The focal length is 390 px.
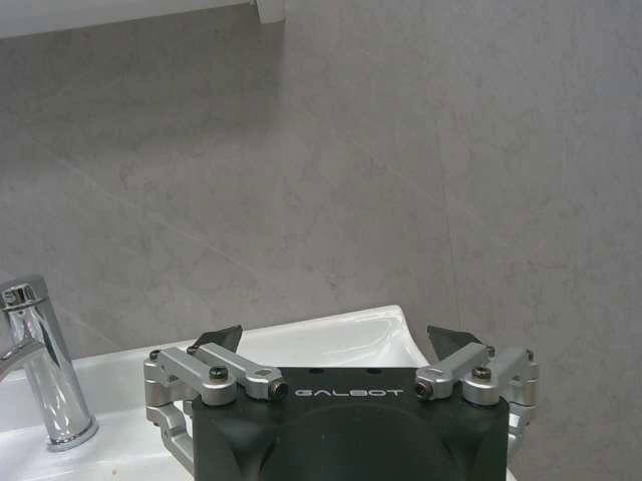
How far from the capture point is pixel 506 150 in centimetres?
49.4

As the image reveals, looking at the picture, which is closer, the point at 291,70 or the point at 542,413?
the point at 291,70

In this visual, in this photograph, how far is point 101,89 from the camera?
1.491 ft

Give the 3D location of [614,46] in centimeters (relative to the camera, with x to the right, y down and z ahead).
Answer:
(36.9, -24.4, 48.1)

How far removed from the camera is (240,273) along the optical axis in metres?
0.500

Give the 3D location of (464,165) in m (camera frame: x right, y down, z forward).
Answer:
(0.188, -0.098, 0.494)

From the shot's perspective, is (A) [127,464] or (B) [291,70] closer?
(A) [127,464]

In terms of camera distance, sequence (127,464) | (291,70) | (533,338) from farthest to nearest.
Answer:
(533,338) > (291,70) > (127,464)

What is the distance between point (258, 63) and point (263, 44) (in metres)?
0.022

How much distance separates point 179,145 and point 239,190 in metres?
0.089

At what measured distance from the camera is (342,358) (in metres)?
0.480

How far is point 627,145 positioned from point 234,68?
507 millimetres

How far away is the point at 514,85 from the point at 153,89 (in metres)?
0.437

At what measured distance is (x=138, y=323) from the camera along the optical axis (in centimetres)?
50.2

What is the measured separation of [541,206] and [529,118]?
0.114 meters

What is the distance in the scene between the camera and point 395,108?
477 mm

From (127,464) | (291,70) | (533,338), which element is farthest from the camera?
(533,338)

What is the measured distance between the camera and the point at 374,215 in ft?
1.632

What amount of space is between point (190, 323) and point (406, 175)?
1.101 feet

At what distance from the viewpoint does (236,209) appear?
1.598 ft

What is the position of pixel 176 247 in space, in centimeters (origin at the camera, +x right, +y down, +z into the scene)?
(-17.5, 0.5, 49.0)

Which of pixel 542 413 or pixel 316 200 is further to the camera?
pixel 542 413

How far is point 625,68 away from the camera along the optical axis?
48.6 centimetres
